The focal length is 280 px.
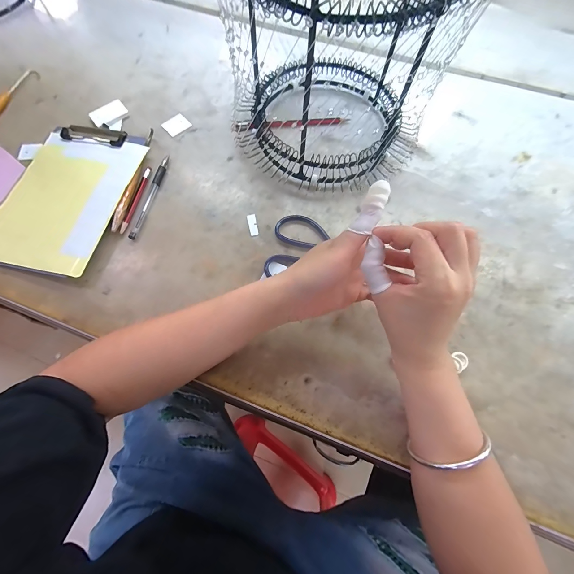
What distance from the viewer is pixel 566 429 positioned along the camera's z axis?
0.279 metres

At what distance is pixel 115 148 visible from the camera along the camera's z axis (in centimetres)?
38.9

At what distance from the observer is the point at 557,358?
0.995 ft

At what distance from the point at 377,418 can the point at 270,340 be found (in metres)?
0.135

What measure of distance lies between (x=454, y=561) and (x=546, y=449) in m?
0.144

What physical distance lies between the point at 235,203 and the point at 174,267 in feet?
0.384

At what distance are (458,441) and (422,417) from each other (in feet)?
0.095

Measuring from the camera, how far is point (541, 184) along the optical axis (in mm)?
385

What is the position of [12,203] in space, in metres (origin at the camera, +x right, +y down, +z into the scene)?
(-0.351, -0.106, 0.359)

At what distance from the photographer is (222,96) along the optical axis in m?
0.447

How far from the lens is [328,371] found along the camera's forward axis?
297 mm

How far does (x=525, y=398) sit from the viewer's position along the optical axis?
0.286 meters

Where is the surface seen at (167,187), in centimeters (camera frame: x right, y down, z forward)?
(-16.3, -13.5, 38.2)

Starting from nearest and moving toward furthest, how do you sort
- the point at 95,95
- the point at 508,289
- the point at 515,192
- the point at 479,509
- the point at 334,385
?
the point at 479,509 → the point at 334,385 → the point at 508,289 → the point at 515,192 → the point at 95,95

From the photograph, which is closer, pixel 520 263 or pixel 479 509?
pixel 479 509

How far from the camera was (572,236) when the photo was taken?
35.7cm

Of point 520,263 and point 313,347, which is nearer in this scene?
point 313,347

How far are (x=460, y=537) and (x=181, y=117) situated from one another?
1.902ft

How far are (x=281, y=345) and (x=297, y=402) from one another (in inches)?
2.39

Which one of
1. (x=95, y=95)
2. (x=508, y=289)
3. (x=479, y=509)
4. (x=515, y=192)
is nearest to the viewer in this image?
(x=479, y=509)

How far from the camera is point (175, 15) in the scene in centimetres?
51.1

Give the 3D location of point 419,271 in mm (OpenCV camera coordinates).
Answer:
(97, -11, 206)

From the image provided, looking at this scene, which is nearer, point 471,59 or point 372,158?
point 372,158
